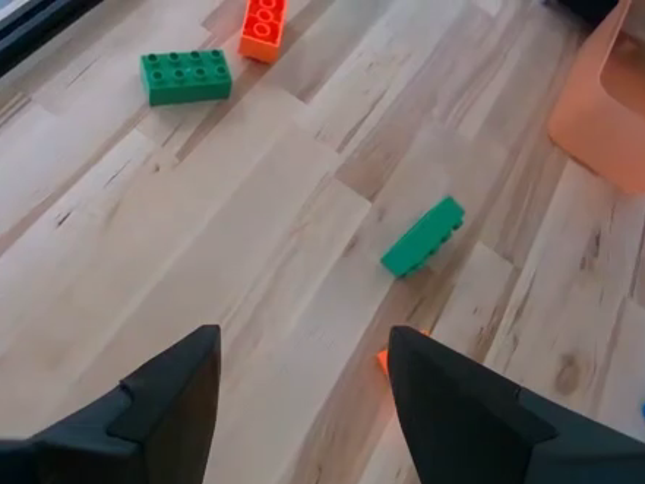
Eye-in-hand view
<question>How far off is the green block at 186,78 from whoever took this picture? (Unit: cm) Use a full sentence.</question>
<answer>In this image, the depth of the green block at 186,78 is roughly 36 cm.</answer>
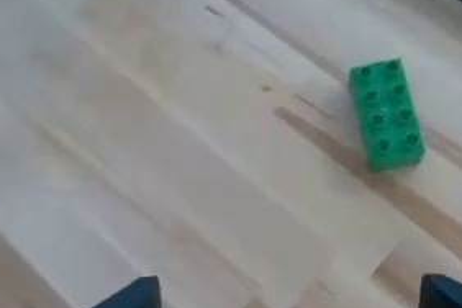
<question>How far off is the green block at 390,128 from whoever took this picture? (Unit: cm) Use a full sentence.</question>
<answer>In this image, the depth of the green block at 390,128 is roughly 32 cm.</answer>
